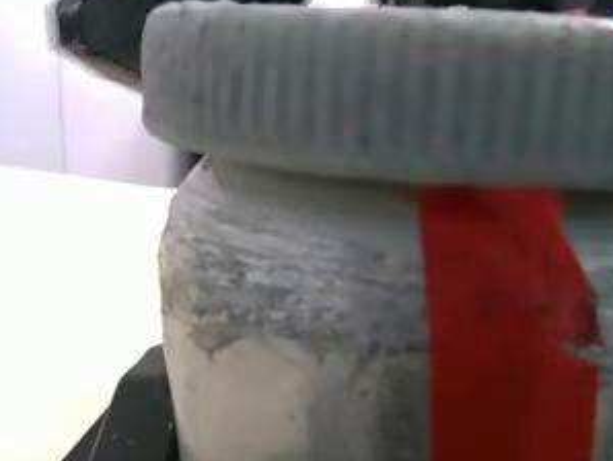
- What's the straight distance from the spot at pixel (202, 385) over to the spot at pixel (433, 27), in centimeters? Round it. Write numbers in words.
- three centimetres
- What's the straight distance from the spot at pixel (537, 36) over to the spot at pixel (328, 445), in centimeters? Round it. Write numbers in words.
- three centimetres
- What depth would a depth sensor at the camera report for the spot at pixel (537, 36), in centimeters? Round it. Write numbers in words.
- six centimetres
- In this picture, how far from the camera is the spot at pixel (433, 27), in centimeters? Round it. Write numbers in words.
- six centimetres
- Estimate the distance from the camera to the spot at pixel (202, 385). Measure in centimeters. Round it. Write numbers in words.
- six centimetres
